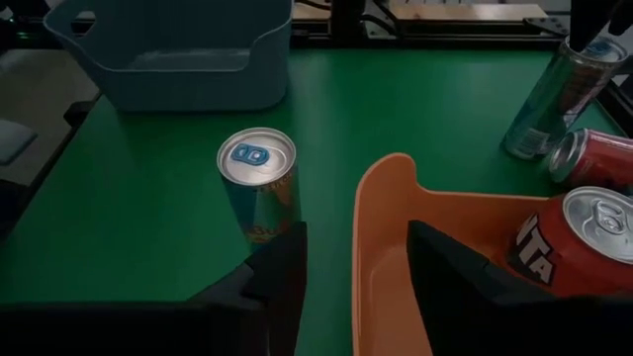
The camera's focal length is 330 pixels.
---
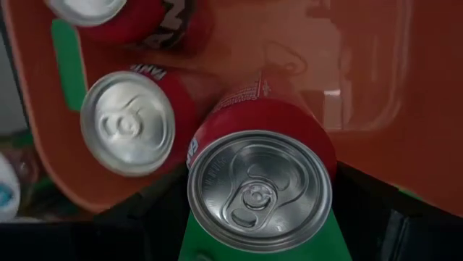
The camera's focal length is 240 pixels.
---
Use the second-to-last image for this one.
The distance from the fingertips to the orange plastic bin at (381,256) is 210 millimeters.
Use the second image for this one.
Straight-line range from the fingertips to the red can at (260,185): 29 millimeters.
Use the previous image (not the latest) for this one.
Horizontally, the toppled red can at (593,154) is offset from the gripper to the right.
